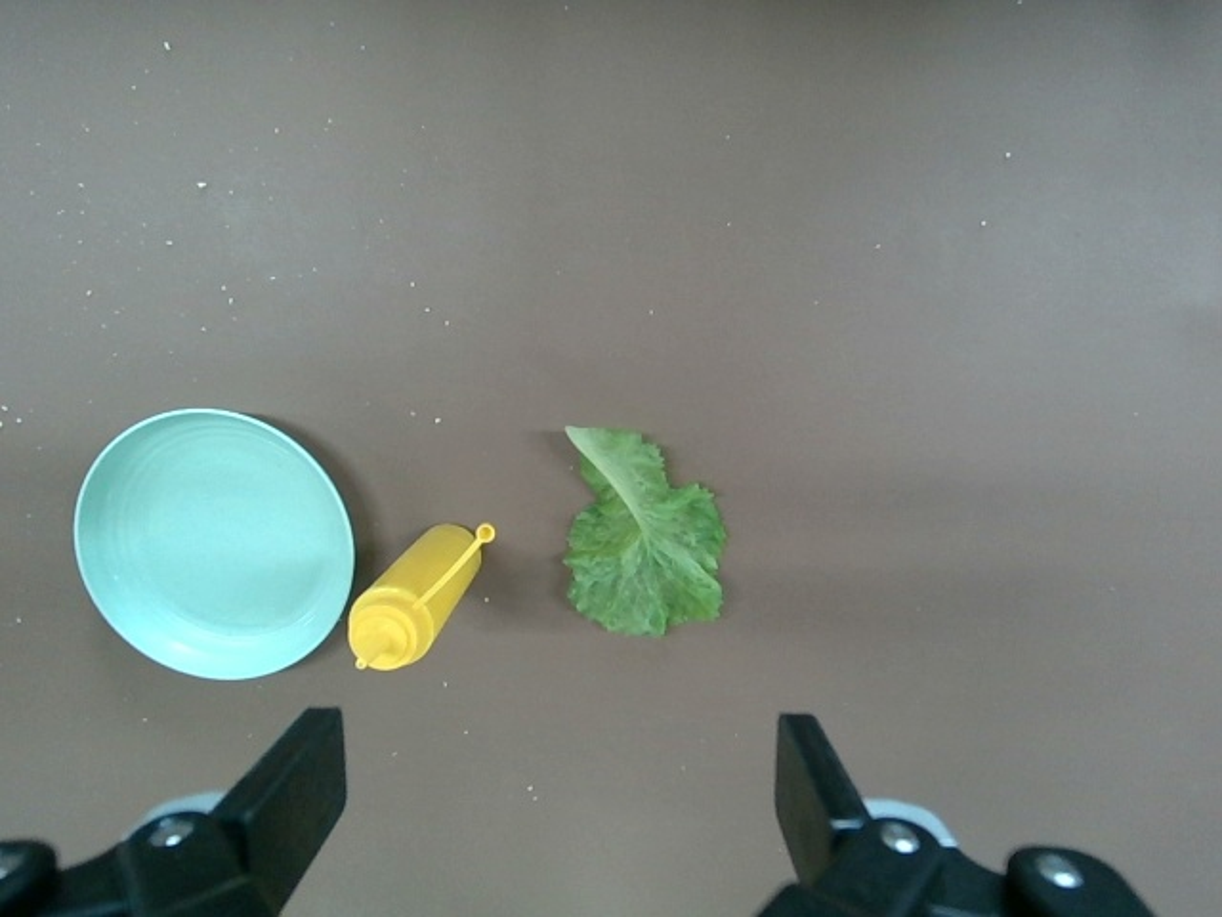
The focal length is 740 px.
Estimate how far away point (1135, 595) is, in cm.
54.3
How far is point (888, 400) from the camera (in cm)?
52.0
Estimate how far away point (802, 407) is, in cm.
52.1
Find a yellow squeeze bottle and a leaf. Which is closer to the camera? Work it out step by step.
Yellow squeeze bottle: at (396, 619), depth ≈ 39.2 cm
Leaf: at (646, 543), depth ≈ 52.2 cm
Comparison: 39.2 < 52.2
Answer: yellow squeeze bottle
